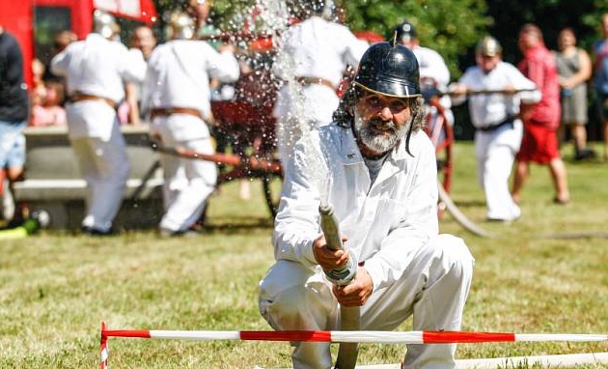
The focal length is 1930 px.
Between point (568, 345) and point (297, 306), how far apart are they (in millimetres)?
2734

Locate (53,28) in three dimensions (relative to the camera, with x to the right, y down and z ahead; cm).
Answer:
(-310, -193, 2383)

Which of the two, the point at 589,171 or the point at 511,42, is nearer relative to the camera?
the point at 589,171

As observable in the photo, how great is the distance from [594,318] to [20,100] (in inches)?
382

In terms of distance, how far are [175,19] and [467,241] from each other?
3412 millimetres

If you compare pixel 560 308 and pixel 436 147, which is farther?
pixel 436 147

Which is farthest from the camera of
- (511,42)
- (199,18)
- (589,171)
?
(511,42)

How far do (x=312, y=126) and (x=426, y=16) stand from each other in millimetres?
33867

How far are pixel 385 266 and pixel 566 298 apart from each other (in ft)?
16.6

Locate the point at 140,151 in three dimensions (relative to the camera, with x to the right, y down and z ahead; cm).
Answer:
(-172, -35, 2029)

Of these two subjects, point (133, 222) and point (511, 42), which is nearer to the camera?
point (133, 222)

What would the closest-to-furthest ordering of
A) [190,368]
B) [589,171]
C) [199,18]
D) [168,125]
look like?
[190,368]
[199,18]
[168,125]
[589,171]

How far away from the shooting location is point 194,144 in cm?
1864

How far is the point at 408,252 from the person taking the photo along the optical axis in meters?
7.82

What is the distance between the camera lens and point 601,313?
11510mm

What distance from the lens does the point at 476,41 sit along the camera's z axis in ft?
163

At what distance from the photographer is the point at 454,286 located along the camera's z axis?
7.74 metres

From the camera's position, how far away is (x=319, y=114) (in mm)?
15074

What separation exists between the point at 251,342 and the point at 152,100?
8.86 metres

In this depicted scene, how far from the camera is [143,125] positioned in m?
21.1

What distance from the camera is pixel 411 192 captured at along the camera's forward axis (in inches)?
317

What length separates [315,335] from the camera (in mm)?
7210

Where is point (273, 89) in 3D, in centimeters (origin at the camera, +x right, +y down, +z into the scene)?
(-24, -75, 1529)
